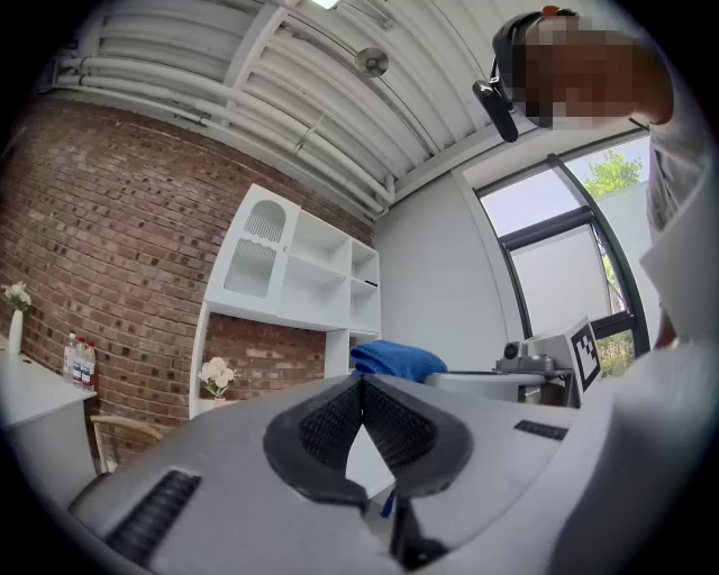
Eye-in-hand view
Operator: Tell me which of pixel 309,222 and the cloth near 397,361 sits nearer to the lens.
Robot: cloth near 397,361
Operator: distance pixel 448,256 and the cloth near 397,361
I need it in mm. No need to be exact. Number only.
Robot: 1387
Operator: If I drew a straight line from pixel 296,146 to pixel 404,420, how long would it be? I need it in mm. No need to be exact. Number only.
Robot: 1644
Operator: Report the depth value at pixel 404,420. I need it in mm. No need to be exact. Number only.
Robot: 67
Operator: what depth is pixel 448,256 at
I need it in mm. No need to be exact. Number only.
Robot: 1281
